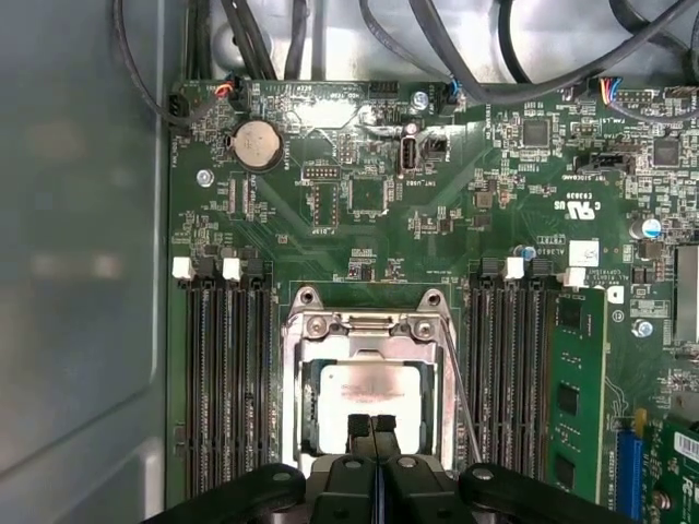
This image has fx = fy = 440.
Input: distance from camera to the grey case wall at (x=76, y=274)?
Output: From the lens, the grey case wall at (x=76, y=274) is about 5.3 inches away.
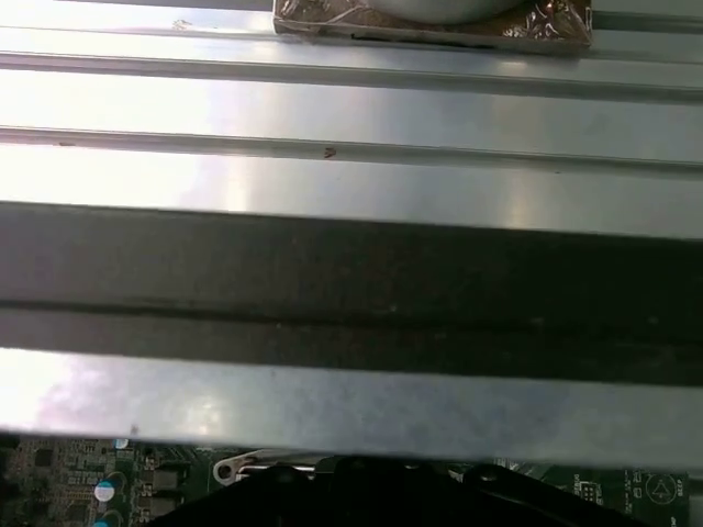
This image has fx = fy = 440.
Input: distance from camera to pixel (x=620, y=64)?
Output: From the lens, pixel (x=620, y=64) is about 8.8 inches away.
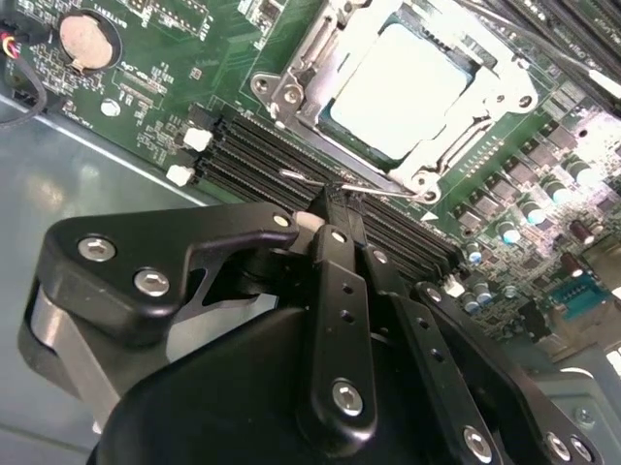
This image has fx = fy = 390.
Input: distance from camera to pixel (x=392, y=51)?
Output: From the lens, pixel (x=392, y=51) is about 5.6 inches away.
